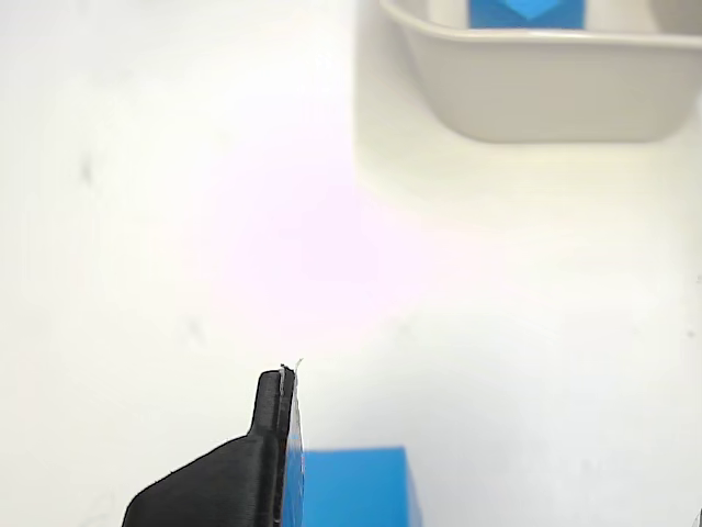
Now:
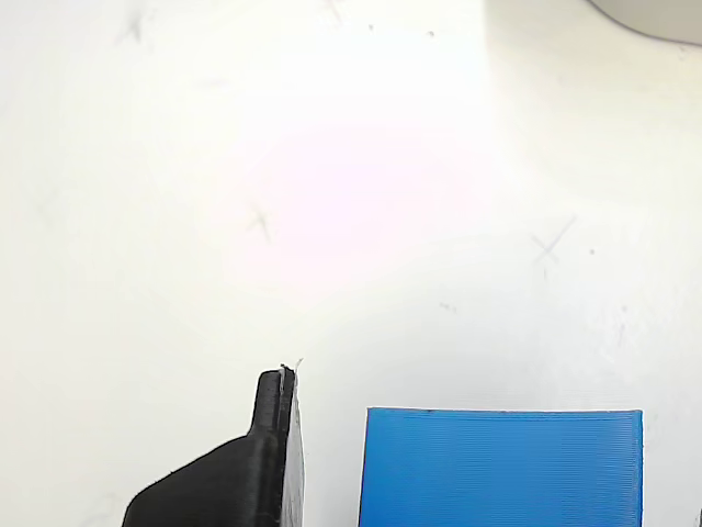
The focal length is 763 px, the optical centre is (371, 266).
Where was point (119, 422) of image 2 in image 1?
[119, 477]
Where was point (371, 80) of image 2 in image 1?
[276, 223]
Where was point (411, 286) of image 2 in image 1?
[308, 373]
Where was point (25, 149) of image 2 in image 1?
[32, 285]
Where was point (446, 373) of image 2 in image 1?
[333, 431]
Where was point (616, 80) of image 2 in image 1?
[461, 203]
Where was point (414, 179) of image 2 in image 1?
[307, 297]
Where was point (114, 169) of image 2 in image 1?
[99, 300]
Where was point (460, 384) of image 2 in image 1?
[343, 438]
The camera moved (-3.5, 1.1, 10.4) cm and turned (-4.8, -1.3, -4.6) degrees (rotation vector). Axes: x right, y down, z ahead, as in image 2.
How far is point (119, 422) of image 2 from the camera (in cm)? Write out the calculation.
In image 1: (119, 477)
Lens distortion: too large to triangulate
Estimated depth ≈ 22.0 cm
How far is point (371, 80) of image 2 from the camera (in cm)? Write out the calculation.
In image 1: (276, 223)
Lens distortion: small
Corrected for the turn = (276, 223) rotated by (4.8, 1.3, 4.6) degrees = (299, 152)
Disparity in x = 299 - 371 = -72 px
Pixels from centre = 299 - 371 = -72 px
Depth = (focal length × move right - pixels from centre × move ahead) / disparity = (763 × (-3.5) - (-72) × 10.4) / (-72) = (-2670.5 - (-748.8)) / (-72) = -1921.7 / (-72) = 26.7 cm
